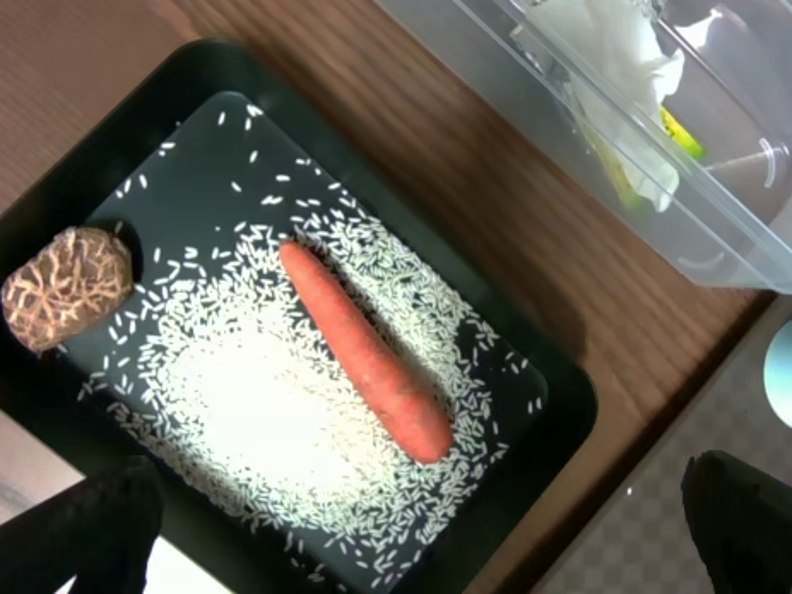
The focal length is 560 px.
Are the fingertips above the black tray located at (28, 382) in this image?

No.

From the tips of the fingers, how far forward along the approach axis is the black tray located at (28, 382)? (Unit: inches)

5.7

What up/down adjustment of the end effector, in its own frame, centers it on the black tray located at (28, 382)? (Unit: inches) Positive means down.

3.3

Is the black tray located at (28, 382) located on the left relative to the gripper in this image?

Yes.

